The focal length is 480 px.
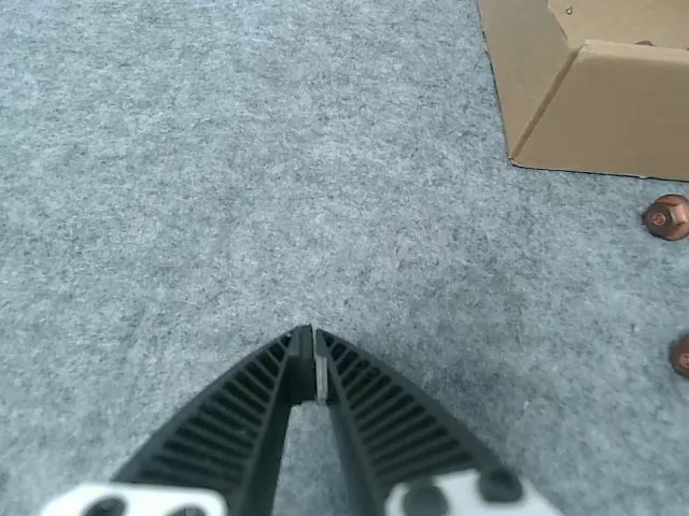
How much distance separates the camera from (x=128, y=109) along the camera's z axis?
22.9cm

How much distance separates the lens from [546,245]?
21.6 cm

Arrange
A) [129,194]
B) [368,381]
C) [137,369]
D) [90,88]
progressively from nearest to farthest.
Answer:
[368,381], [137,369], [129,194], [90,88]

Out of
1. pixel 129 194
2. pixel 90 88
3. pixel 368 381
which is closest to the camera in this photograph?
pixel 368 381

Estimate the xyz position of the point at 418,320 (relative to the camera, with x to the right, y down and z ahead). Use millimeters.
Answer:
(30, 25, 193)

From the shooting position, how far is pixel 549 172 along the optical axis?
9.35 inches

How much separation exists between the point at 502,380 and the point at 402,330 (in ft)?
0.14

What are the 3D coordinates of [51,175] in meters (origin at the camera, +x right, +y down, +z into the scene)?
(-0.124, -0.035, 0.208)

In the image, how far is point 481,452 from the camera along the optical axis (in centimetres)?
8.4

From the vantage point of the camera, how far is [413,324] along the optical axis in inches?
7.57

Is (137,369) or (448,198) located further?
(448,198)

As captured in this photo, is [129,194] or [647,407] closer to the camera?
[647,407]

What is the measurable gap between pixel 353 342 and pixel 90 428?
9.4 cm

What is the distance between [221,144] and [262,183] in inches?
1.12

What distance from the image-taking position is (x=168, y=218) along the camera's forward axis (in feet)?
0.67

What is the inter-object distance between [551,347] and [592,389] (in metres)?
0.02

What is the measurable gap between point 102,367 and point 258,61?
0.547 ft

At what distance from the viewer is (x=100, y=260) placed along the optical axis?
191mm

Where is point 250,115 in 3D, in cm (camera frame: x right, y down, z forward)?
(-4.4, -6.9, 23.5)

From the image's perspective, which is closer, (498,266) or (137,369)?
(137,369)

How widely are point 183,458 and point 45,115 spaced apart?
0.664 ft

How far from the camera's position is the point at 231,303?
0.618 ft

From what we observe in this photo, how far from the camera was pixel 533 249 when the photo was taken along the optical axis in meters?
0.21
